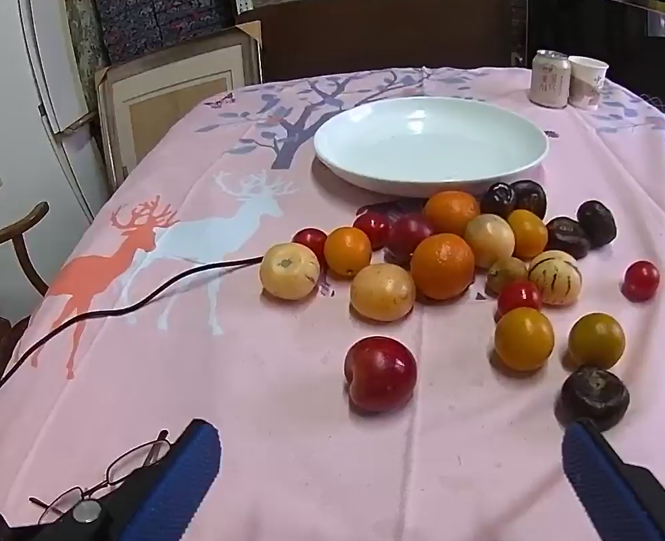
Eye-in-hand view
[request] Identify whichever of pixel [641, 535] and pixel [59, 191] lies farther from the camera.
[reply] pixel [59, 191]
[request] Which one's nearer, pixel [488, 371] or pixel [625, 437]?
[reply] pixel [625, 437]
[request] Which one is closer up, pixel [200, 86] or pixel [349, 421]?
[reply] pixel [349, 421]
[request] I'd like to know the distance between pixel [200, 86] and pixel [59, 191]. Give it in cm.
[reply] 61 centimetres
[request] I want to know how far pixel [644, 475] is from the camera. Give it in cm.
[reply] 6 centimetres
